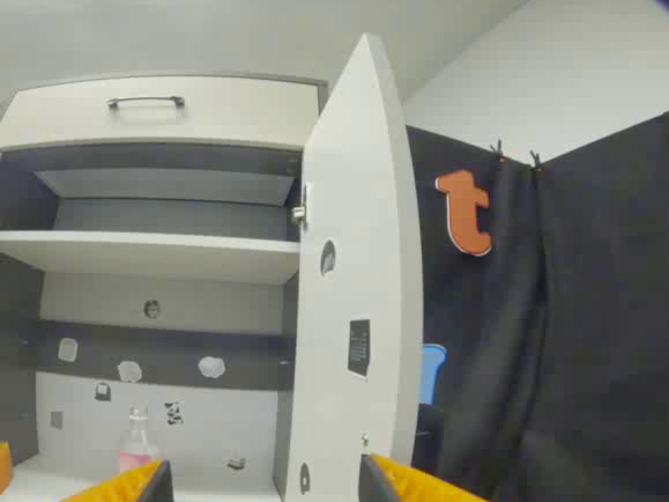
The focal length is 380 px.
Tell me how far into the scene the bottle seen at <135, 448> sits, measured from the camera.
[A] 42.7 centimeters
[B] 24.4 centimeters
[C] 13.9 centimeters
[A]
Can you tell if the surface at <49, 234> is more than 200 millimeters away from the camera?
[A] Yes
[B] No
[A]
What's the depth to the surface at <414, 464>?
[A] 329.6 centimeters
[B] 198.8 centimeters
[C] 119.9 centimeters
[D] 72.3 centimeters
[D]
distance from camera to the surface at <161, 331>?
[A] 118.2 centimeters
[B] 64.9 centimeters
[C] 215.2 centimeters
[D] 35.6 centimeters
[B]
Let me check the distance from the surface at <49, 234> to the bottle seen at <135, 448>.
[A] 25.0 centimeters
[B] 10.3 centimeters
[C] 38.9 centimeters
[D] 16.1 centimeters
[C]
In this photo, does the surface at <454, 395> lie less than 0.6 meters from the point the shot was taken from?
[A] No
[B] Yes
[A]
